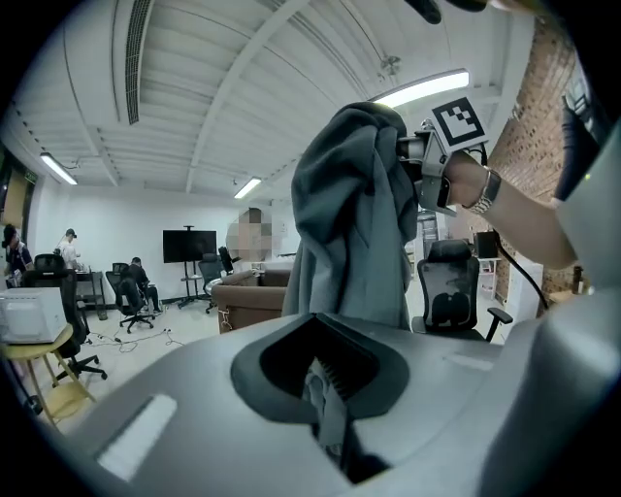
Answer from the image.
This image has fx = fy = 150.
[request] camera to pixel [375, 333] distance pls
(Unit: cm) Answer in JSON.
[reply] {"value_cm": 7.2}
[request] In terms of distance from the camera, does pixel [394, 359] exceed pixel [313, 236]? Answer in JSON.
[reply] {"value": false}
[request] Compute the depth of pixel [264, 350] in camera coordinates. (Unit: cm) Answer in JSON.
[reply] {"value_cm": 6.0}
[request] How far away from the viewer does pixel [374, 358] sit? (Unit: cm) Answer in JSON.
[reply] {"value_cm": 5.5}
[request] distance from camera to pixel [381, 345]? (Unit: cm) Answer in JSON.
[reply] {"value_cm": 6.1}
